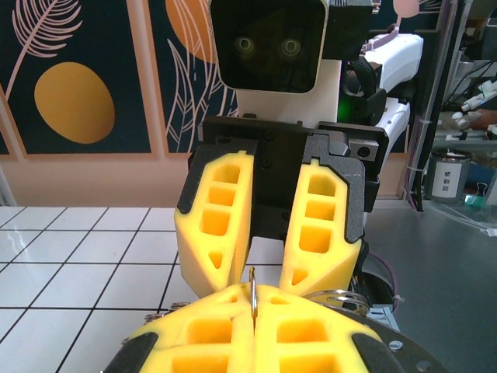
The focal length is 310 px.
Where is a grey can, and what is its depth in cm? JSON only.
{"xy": [449, 165], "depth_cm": 66.9}
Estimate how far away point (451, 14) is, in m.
0.56
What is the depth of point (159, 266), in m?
0.54
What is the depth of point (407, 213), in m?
0.68
